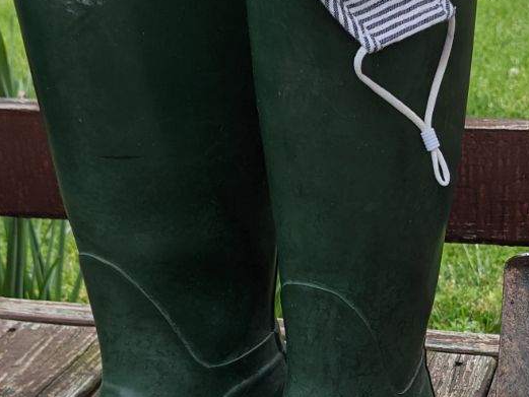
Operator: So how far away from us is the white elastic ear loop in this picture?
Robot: 83.3 centimeters.
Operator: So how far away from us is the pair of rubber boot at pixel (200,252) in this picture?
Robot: 89.8 centimeters.
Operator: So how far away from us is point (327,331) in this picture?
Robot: 85.9 centimeters.
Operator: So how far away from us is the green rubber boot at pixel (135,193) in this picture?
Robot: 87.2 centimeters.
